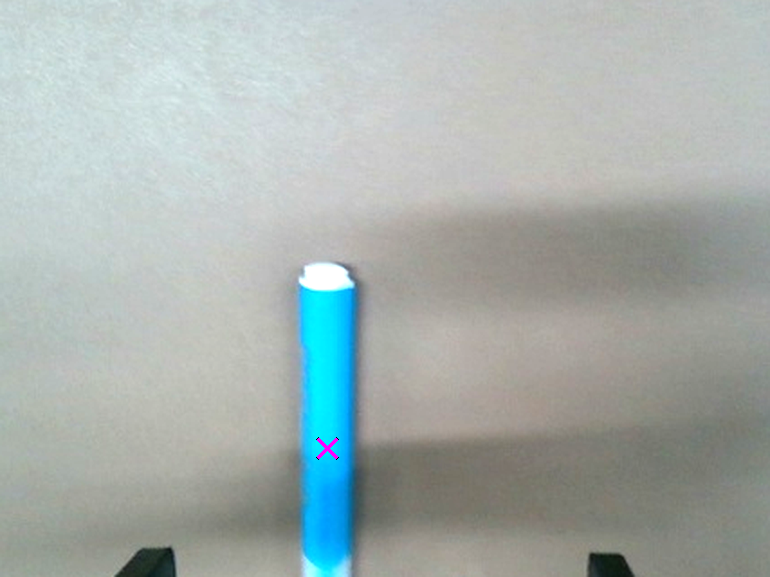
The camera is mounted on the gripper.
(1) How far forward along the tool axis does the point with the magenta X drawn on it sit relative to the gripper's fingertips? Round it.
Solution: 6 centimetres.
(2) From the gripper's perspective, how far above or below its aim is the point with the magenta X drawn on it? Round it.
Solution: Up 1 centimetre.
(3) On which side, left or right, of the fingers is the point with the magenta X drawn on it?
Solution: Left.
